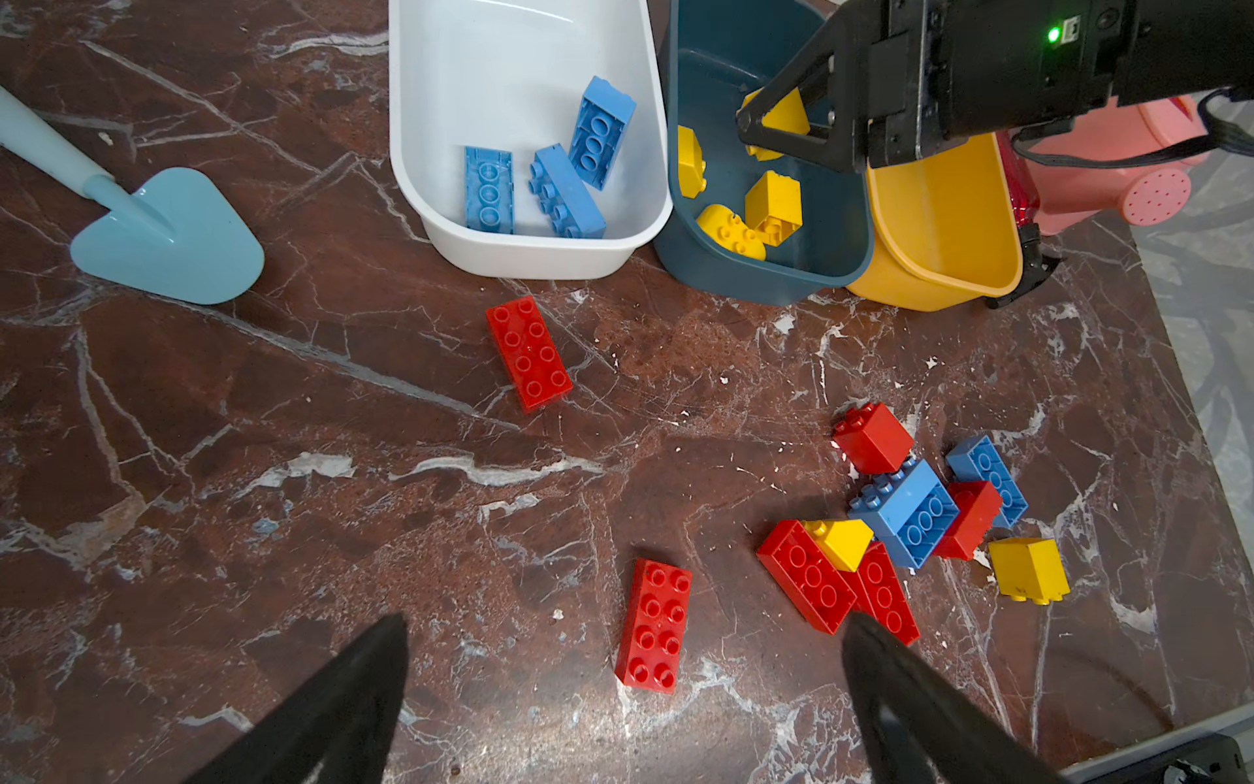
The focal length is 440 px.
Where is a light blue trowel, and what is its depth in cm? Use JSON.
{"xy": [170, 237], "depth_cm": 24.5}
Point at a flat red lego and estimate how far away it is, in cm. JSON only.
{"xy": [655, 624], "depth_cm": 25.9}
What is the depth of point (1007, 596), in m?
0.366
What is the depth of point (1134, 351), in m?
0.505
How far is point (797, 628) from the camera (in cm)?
30.5
